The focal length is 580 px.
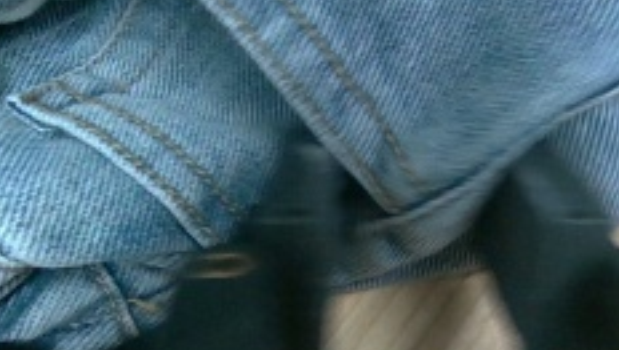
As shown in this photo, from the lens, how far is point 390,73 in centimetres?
8.4

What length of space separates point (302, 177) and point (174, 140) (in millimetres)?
21

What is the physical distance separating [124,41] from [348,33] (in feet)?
0.128

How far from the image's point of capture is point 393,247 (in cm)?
9.2

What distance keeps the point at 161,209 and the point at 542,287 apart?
0.055 metres

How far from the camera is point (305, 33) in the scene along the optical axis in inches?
3.24

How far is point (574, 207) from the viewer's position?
0.075 metres

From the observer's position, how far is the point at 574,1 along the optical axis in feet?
0.257

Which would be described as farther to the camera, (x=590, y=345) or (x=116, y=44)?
(x=116, y=44)

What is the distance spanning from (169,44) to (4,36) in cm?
3.0

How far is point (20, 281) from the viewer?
0.095 m

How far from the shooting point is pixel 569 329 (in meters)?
0.074

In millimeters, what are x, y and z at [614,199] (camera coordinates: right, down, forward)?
(50, 4, 92)

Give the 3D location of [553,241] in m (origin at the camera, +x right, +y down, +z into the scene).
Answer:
(0.031, 0.008, 0.071)

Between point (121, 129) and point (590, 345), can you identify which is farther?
point (121, 129)

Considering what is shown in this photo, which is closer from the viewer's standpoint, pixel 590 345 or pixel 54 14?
pixel 590 345

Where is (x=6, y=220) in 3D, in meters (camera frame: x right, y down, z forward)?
(-0.044, 0.007, 0.088)

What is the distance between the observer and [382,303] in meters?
0.120

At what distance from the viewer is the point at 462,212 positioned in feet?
0.290

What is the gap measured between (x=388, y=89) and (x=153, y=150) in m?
0.036
